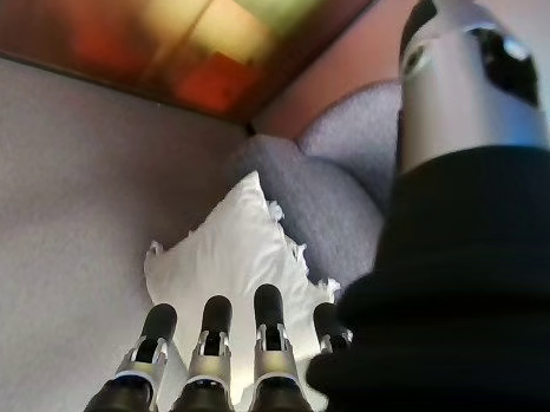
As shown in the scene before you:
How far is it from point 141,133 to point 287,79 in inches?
30.41

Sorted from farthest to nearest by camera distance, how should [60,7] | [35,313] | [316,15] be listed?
[316,15]
[60,7]
[35,313]

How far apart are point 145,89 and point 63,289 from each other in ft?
2.69

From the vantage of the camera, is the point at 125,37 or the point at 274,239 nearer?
the point at 274,239

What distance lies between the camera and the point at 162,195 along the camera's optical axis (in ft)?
3.51

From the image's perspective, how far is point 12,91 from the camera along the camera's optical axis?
0.86m

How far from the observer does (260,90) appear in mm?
1614

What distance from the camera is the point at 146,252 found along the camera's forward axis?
0.92 metres

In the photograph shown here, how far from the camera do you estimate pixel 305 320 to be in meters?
0.68

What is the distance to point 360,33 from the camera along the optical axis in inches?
58.84

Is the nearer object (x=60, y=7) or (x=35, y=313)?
(x=35, y=313)

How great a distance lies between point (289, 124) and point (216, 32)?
568 mm

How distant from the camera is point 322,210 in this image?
879 millimetres

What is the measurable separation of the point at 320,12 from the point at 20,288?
4.327 feet

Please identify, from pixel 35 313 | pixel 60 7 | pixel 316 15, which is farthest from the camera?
pixel 316 15

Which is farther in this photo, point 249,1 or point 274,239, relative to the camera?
point 249,1

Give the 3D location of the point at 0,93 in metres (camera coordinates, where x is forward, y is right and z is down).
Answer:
(0.829, -0.667, -0.273)

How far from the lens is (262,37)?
4.430ft

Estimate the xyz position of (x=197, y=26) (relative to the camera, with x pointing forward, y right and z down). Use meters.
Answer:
(1.165, -0.251, -0.577)

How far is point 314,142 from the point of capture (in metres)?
1.01

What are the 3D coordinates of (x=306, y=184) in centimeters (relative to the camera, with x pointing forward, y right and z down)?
(89.6, 7.4, -5.2)

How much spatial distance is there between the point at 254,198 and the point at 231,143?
2.697 feet

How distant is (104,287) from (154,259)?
0.443ft
